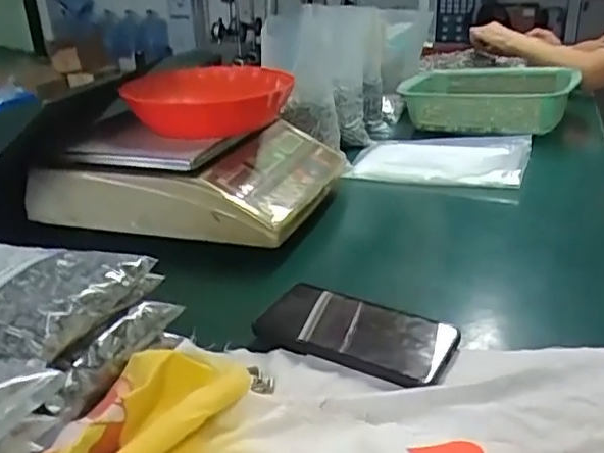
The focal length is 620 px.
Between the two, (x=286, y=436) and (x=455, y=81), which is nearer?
(x=286, y=436)

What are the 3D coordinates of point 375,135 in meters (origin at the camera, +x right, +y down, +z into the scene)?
(0.130, -0.161, 1.081)

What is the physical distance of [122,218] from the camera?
2.327ft

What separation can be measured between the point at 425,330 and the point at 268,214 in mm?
233

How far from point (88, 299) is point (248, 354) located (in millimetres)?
141

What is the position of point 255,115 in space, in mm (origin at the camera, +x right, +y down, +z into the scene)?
(-54, -130, 727)

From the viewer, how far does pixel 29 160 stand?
714 millimetres

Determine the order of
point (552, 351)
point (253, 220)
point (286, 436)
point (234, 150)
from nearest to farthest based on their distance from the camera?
point (286, 436), point (552, 351), point (253, 220), point (234, 150)

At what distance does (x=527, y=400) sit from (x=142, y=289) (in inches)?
11.88

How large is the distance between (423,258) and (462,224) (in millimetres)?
97

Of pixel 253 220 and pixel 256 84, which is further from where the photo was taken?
pixel 256 84

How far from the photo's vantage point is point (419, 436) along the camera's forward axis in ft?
1.348

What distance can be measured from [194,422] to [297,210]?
0.341 metres

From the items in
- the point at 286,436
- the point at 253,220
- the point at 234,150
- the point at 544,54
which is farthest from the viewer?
the point at 544,54

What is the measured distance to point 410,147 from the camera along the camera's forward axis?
3.134 ft

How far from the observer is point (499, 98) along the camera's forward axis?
99.5cm

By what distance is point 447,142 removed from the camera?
3.217 feet

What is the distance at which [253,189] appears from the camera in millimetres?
683

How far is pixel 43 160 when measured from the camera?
71.0cm

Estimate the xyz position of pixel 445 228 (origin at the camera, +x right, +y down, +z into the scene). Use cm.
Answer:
(17.4, 0.2, 74.0)

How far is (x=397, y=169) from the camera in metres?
0.893

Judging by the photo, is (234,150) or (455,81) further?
(455,81)

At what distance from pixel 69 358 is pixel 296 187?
37.4 cm
